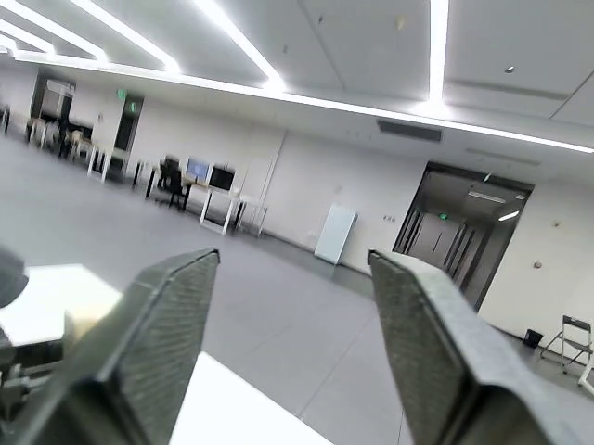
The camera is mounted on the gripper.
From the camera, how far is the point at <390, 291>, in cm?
Roughly 8 cm
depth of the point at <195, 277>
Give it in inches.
Roughly 3 in
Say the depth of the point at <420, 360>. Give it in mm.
Roughly 65 mm
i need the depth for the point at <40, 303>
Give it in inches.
Roughly 20 in
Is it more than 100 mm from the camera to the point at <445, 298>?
No
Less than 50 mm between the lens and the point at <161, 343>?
No
